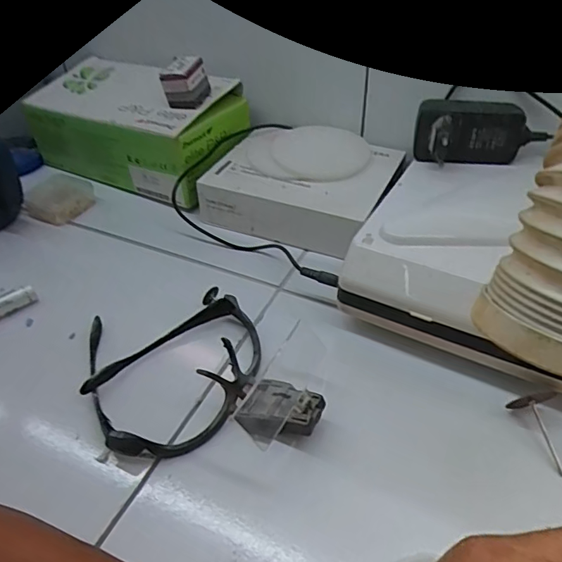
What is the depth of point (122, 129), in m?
0.50
